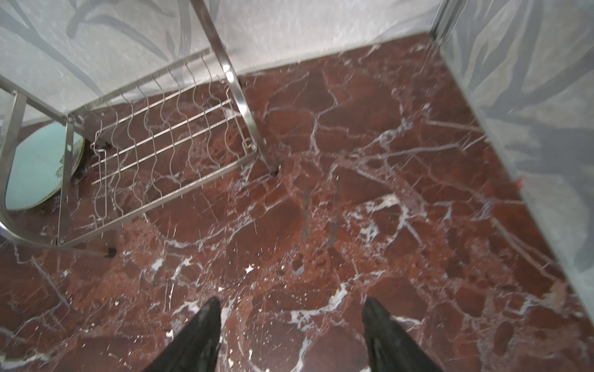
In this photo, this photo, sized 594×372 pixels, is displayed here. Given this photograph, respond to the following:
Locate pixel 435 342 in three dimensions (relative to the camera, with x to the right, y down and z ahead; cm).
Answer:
(17.8, 17.5, 25.4)

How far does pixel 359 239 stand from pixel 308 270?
86mm

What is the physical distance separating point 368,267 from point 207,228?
26.0cm

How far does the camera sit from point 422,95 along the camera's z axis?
0.386 metres

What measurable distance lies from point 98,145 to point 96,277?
0.255 metres

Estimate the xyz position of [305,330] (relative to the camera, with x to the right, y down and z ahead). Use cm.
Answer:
(2.2, 17.8, 27.9)

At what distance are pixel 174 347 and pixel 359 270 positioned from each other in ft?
0.896

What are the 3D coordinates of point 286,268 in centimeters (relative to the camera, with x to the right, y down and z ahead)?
(-0.5, 11.2, 31.2)

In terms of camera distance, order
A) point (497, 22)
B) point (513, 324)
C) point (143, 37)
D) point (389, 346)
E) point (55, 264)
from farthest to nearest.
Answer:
point (143, 37) > point (55, 264) > point (497, 22) > point (513, 324) > point (389, 346)

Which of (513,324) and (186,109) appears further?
(186,109)

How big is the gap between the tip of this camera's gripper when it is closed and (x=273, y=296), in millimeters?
228

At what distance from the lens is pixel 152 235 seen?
36.5cm

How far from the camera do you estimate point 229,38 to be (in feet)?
1.469

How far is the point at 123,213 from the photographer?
39.2cm

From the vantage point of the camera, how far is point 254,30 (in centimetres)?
43.9

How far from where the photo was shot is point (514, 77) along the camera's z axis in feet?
1.111

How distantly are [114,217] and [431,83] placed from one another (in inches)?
25.15

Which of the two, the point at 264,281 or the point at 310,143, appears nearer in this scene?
the point at 264,281

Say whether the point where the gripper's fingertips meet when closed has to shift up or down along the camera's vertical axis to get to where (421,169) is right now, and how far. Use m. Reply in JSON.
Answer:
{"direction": "up", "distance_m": 0.078}

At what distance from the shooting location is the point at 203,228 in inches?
14.01

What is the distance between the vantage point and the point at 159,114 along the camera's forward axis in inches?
18.56

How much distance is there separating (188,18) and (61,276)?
49.8 centimetres

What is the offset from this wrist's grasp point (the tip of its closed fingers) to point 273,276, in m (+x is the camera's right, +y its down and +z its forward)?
(-0.023, 0.072, 0.216)

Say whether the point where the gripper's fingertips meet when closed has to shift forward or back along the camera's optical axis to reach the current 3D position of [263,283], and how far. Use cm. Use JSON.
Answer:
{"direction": "forward", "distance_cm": 21.4}

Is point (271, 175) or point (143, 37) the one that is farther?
point (143, 37)

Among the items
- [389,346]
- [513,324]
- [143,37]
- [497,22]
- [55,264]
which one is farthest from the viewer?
[143,37]

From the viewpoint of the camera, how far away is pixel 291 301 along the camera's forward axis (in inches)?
11.58
